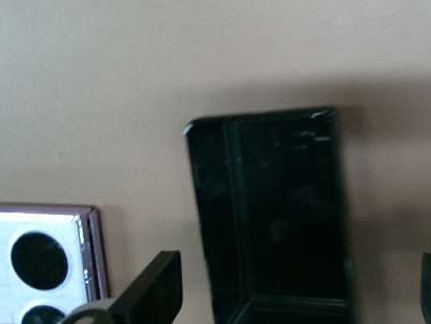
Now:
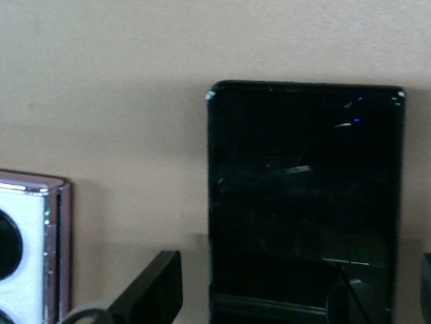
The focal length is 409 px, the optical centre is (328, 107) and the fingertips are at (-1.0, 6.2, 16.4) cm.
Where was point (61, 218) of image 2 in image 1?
[93, 237]
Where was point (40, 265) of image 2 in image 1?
[82, 274]
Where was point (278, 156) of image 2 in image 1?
[243, 172]
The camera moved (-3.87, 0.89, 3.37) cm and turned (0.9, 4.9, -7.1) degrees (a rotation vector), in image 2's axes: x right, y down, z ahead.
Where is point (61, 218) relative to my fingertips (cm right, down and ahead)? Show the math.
Same point in image 1: (93, 237)
Lens distortion: small
Corrected for the turn = (93, 237) rotated by (-0.9, -4.9, 7.1) degrees = (27, 218)
Disparity in x = 27 - 61 = -34 px
Pixels from centre = 27 - 328 = -301 px
Depth = (focal length * move right - pixels from centre * move ahead) / disparity = (409 * (-3.87) - (-301) * 3.37) / (-34) = (-1582.83 - (-1014.37)) / (-34) = -568.46 / (-34) = 16.7 cm
Right of the camera = (x - centre x) * depth / focal length = (61 - 328) * 16.7 / 409 = -10.9 cm
Down from the camera = (y - centre y) * depth / focal length = (218 - 107) * 16.7 / 409 = 4.5 cm
Offset = (right, down, depth) - fingertips = (-10.9, 4.5, 16.7) - (-1.0, 6.2, 16.4) = (-9.9, -1.7, 0.3) cm
Between the fingers? no
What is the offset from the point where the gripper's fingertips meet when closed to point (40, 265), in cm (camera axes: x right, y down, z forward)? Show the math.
Same point in image 1: (82, 274)
Lens distortion: small
Corrected for the turn = (82, 274) rotated by (-0.9, -4.9, 7.1) degrees = (9, 256)
Disparity in x = 9 - 40 = -31 px
Pixels from centre = 9 - 328 = -319 px
Depth = (focal length * move right - pixels from centre * move ahead) / disparity = (409 * (-3.87) - (-319) * 3.37) / (-31) = (-1582.83 - (-1075.03)) / (-31) = -507.8 / (-31) = 16.4 cm
Right of the camera: about -11.7 cm
Down from the camera: about 6.4 cm
Offset = (right, down, depth) - fingertips = (-11.7, 6.4, 16.4) - (-1.0, 6.2, 16.4) = (-10.7, 0.2, 0.0) cm
Between the fingers? no
